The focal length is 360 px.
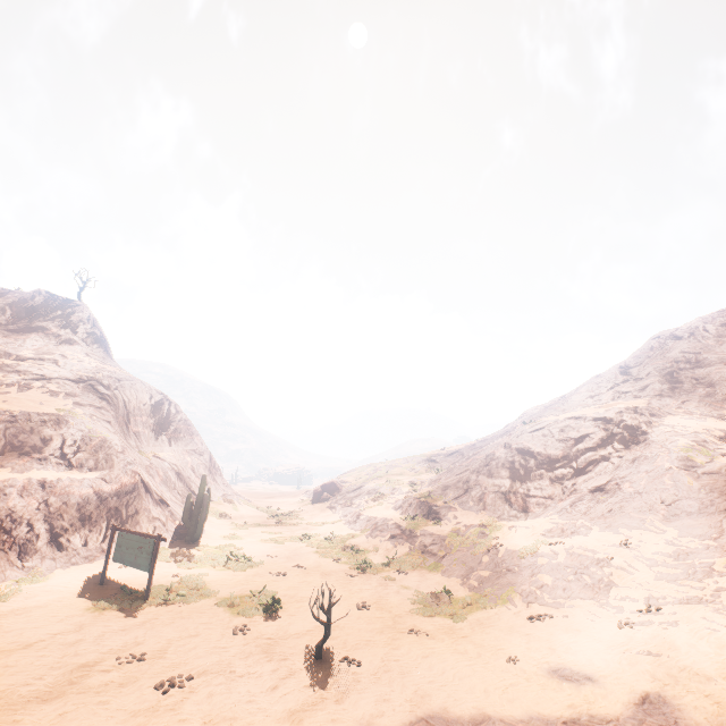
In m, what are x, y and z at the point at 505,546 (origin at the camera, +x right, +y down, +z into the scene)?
(7.13, 9.18, 18.19)

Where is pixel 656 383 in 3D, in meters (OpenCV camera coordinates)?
(25.12, 1.80, 31.09)

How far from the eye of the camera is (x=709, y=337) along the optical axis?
33.6m

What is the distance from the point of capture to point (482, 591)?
15633 millimetres

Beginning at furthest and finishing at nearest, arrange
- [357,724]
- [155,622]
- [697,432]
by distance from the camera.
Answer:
[697,432], [155,622], [357,724]

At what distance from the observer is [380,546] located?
23625 mm

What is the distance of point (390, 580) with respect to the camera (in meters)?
17.8

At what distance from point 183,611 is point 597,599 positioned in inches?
567

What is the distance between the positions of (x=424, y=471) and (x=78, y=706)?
42.2m

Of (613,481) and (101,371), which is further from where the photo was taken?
(101,371)

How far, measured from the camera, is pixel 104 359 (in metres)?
38.7

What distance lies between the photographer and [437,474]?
124 ft

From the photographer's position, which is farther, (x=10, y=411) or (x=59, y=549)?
(x=10, y=411)

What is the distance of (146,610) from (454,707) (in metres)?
10.5

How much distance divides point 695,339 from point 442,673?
1535 inches

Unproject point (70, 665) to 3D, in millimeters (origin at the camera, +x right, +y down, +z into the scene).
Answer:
(-7311, 7567, 9086)

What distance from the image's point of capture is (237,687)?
28.4ft

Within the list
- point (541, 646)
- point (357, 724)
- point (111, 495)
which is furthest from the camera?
point (111, 495)

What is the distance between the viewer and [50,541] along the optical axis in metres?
15.9

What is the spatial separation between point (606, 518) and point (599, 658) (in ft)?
33.2

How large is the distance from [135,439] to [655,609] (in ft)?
121

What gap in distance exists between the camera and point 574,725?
725 centimetres

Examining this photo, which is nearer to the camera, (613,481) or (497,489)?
(613,481)
